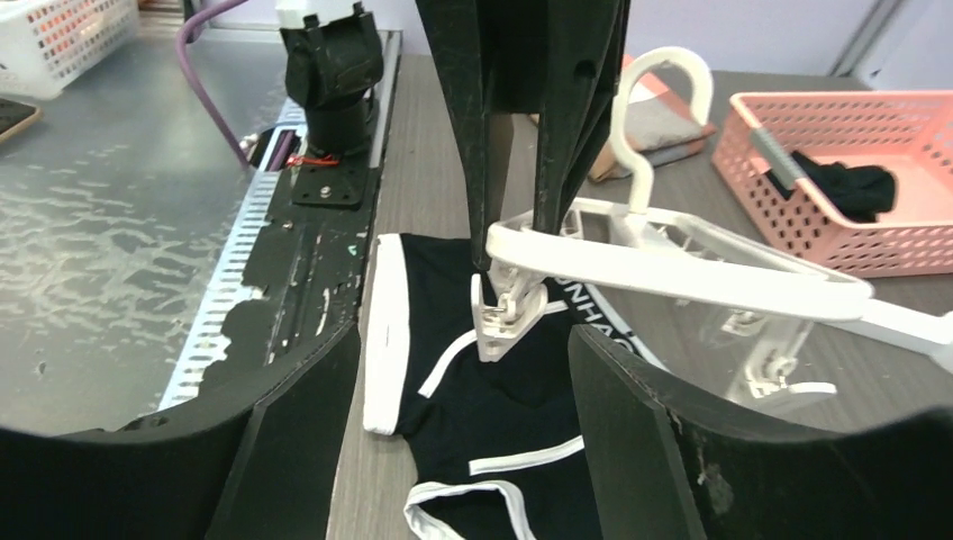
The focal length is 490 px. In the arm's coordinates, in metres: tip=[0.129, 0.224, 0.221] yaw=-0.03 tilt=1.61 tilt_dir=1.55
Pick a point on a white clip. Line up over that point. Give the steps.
White clip: pixel (501, 325)
Spot straight below the gripper: (437, 526)
Gap right in the picture ≈ 0.019 m
Gap up in the picture ≈ 0.034 m
Picture right, in the arm's axes = (cos(yaw), sin(yaw)) = (cos(-0.03), sin(-0.03)) = (1.000, -0.030)
Picture up, in the arm's axes = (-sin(yaw), cos(yaw)) = (0.030, 1.000)
Move = gap right × picture right + gap up × picture up = 0.019 × (1.000, -0.030) + 0.034 × (0.030, 1.000) = (0.020, 0.033) m
Target = tip + move = (0.129, 0.224) + (0.020, 0.033) = (0.149, 0.257) m
Length of the move = √(0.020² + 0.033²) = 0.039 m
Lined up before the move (within 0.02 m)? 0.039 ≥ 0.02, so no
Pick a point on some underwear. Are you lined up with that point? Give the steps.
Underwear: pixel (484, 419)
Spot straight below the gripper: (437, 526)
Gap right in the picture ≈ 0.030 m
Gap up in the picture ≈ 0.069 m
Picture right, in the arm's axes = (cos(yaw), sin(yaw)) = (cos(-0.03), sin(-0.03)) = (1.000, -0.030)
Picture up, in the arm's axes = (-sin(yaw), cos(yaw)) = (0.030, 1.000)
Move = gap right × picture right + gap up × picture up = 0.030 × (1.000, -0.030) + 0.069 × (0.030, 1.000) = (0.032, 0.068) m
Target = tip + move = (0.129, 0.224) + (0.032, 0.068) = (0.161, 0.292) m
Length of the move = √(0.032² + 0.068²) = 0.075 m
Lined up (within 0.02 m)? 0.075 ≥ 0.02, so no
